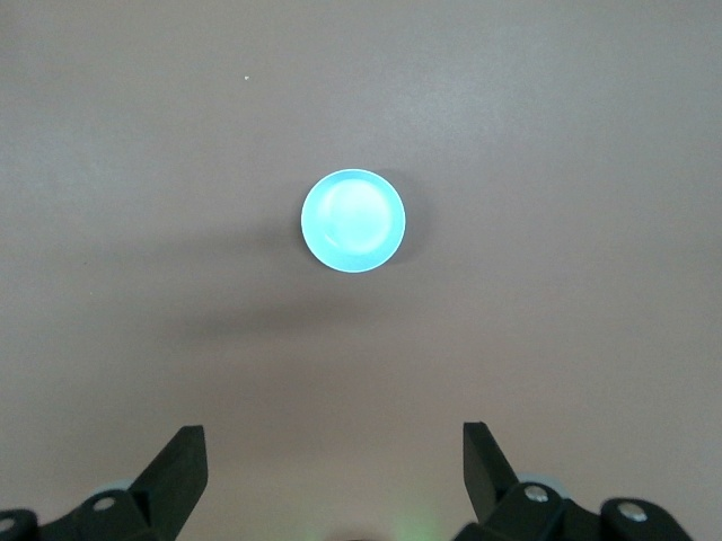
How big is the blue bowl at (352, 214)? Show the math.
Physical span ≈ 12.3 cm
Edges: (353, 169), (353, 272)
Apparent span = 272 − 169 = 103 px
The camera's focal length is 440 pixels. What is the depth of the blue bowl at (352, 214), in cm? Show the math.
Depth = focal length × physical span / apparent span = 440 × 12.3 / 103 = 52.5 cm
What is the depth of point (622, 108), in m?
0.508
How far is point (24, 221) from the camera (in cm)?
55.9
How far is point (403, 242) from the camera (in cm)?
55.4
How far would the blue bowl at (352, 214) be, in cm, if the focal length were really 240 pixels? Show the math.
Depth = focal length × physical span / apparent span = 240 × 12.3 / 103 = 28.7 cm
